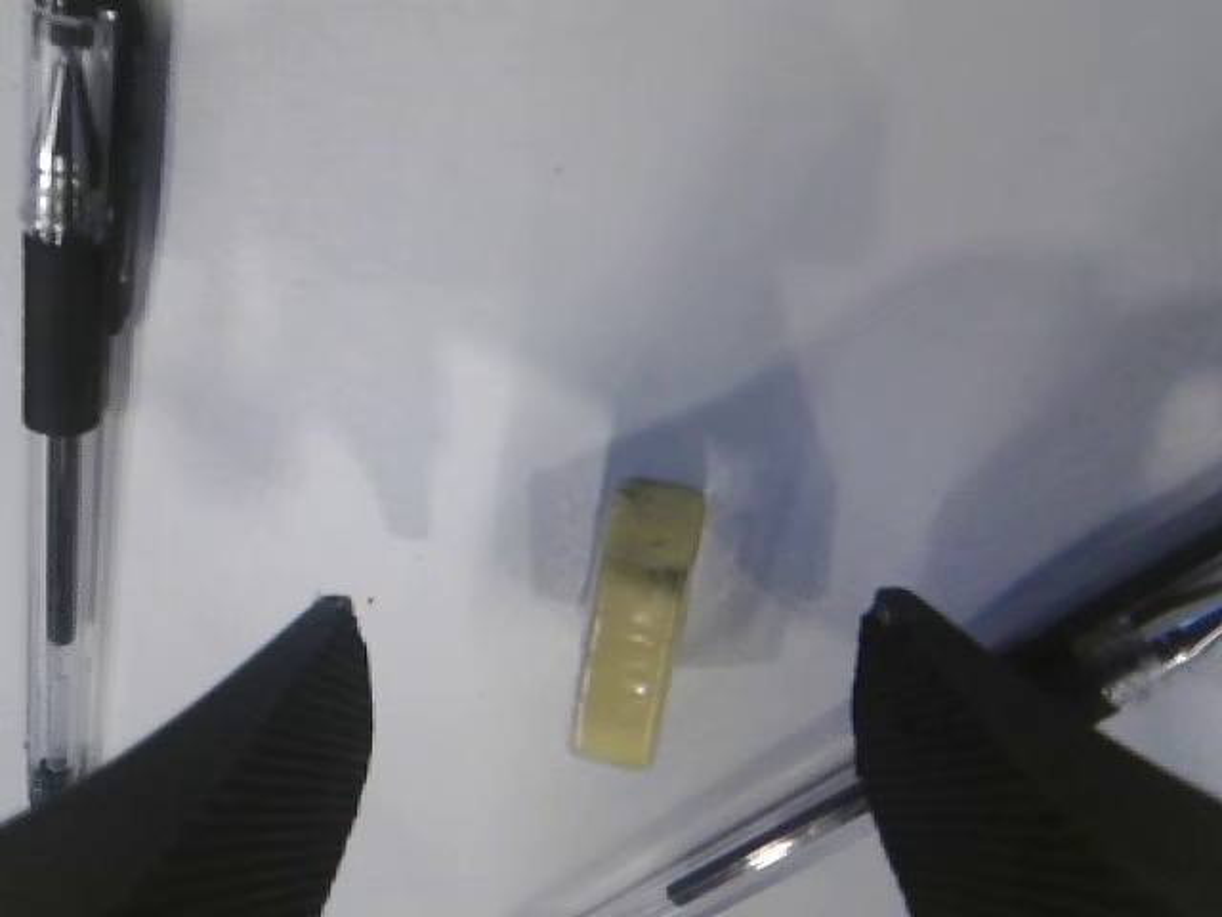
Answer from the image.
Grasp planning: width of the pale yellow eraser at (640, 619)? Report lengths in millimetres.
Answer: 11 mm
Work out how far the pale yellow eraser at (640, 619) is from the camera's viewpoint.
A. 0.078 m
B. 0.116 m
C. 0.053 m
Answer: B
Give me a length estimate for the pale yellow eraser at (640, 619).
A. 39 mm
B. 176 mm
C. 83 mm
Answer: A
